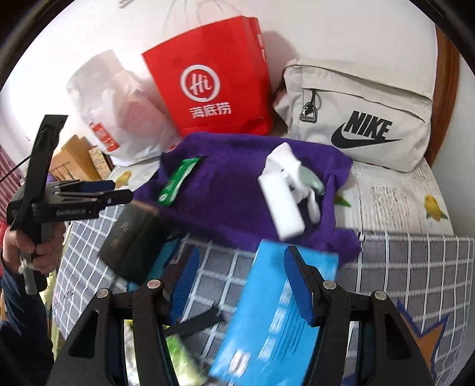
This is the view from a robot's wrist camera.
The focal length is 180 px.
Prompt: What gripper opening do I need for the white sponge block?
Options: 7 centimeters | 3 centimeters
Response: 3 centimeters

Prompt: Which is nearer to the camera, would you say: the blue pack near (267, 345) or the beige Nike bag?
Options: the beige Nike bag | the blue pack
Response: the blue pack

Prompt: The white sponge block is how far from the camera?
Options: 34 centimeters | 11 centimeters | 59 centimeters | 20 centimeters
Response: 20 centimeters

